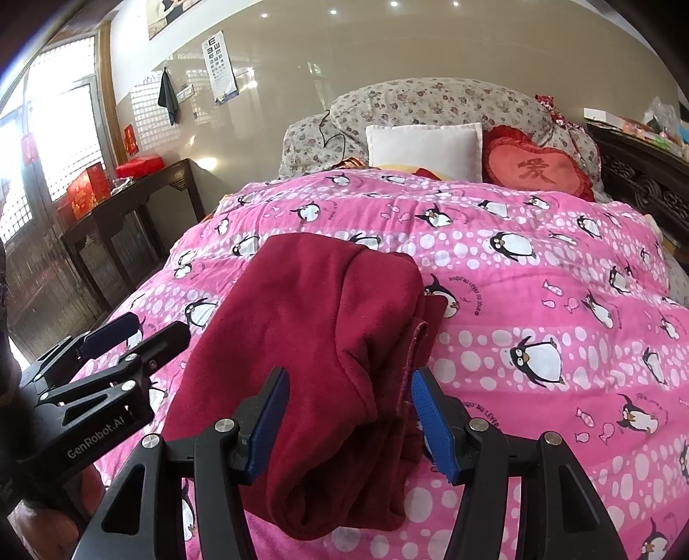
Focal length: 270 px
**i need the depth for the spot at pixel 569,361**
6.6in

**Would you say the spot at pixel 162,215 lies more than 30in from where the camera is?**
yes

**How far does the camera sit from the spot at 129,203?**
44.6in

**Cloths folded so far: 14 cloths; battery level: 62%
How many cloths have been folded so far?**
14 cloths

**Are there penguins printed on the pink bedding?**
Yes, there are.

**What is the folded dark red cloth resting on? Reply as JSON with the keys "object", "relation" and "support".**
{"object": "folded dark red cloth", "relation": "on", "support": "bed"}

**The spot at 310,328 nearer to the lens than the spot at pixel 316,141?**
yes

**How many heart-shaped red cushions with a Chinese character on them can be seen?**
One

